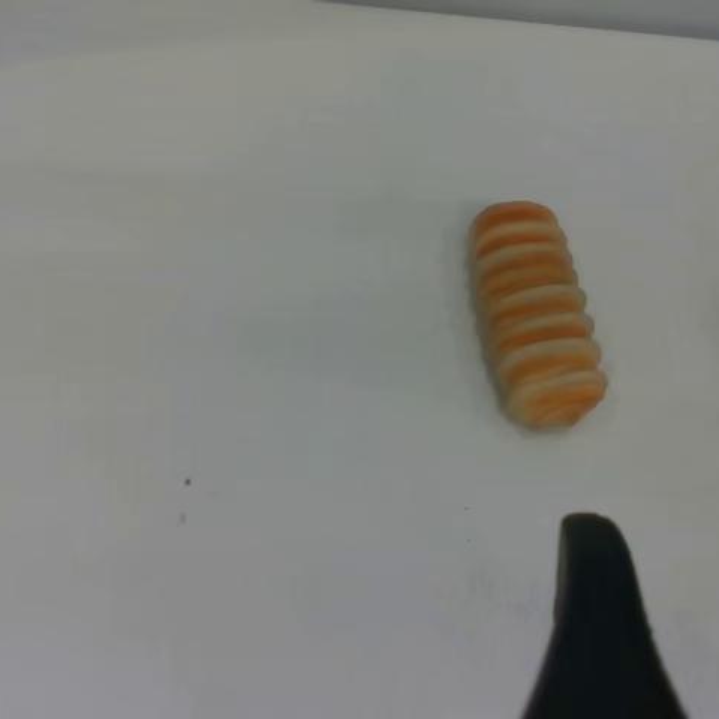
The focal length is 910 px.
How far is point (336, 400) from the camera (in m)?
0.533
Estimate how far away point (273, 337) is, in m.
0.546
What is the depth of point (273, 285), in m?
0.562
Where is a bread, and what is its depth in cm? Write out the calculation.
Position in the image: (537, 312)
Opposite edges: (500, 202), (563, 428)
Span in pixels = √((563 - 500)² + (428 - 202)²) = 235 px
Real span ≈ 14.6 cm
Distance from the camera = focal length · real span / span in pixels = 910 · 14.6 / 235 = 56.5 cm
